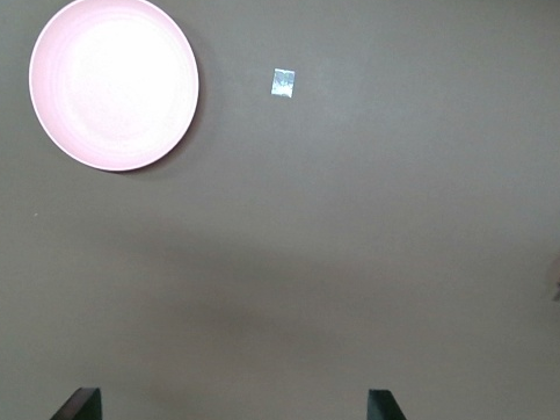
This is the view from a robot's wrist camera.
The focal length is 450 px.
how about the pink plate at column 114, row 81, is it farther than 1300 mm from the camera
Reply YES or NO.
NO

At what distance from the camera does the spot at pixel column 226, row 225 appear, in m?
Approximately 0.554 m

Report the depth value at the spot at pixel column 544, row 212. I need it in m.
Approximately 0.548 m

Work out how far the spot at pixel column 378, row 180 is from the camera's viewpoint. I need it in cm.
Approximately 54.6 cm

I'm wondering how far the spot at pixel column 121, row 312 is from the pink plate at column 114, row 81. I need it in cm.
Approximately 28.7 cm

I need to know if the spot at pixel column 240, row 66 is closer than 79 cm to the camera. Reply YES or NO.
YES

